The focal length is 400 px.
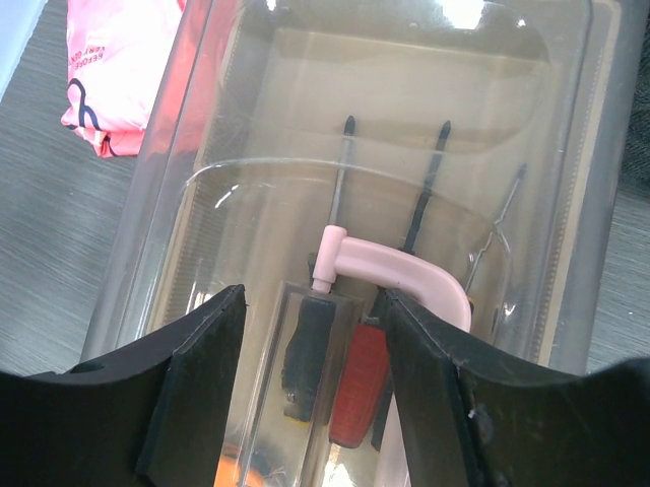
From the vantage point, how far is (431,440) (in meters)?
0.090

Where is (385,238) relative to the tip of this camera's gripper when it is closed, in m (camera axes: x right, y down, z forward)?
(0.035, -0.022, 0.053)

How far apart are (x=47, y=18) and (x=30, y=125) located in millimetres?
128

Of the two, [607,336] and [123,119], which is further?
[123,119]

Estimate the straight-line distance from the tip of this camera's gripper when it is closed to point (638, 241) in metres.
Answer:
0.306

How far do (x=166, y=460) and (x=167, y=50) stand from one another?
14.10 inches

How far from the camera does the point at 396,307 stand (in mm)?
129

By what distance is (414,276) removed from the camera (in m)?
0.145

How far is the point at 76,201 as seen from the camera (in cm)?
41.9

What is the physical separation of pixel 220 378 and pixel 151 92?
12.30 inches

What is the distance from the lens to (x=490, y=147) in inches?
8.27

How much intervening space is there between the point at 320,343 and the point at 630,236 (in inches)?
11.87

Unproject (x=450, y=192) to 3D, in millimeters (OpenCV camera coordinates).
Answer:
(68, -29, 206)

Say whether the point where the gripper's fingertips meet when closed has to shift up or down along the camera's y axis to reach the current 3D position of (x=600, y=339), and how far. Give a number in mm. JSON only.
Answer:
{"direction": "down", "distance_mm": 54}

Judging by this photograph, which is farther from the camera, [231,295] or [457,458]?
[231,295]

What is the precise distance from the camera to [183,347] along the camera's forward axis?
8.8 cm

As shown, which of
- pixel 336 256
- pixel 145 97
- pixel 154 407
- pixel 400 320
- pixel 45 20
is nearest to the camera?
pixel 154 407

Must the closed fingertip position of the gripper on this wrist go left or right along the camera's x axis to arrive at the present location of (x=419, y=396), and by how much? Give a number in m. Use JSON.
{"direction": "right", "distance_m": 0.027}

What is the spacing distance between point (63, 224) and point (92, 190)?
0.049 m

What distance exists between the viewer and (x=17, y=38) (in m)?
0.462

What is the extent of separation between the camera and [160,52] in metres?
0.347

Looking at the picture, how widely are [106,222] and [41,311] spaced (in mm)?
116

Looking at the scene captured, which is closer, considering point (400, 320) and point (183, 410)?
point (183, 410)

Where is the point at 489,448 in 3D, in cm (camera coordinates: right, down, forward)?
(2.6, 3.1, 6.2)

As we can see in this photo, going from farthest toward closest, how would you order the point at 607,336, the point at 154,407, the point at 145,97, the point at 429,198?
1. the point at 145,97
2. the point at 607,336
3. the point at 429,198
4. the point at 154,407

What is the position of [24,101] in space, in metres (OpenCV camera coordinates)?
(-0.333, -0.166, 0.446)

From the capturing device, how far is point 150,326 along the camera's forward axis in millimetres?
185
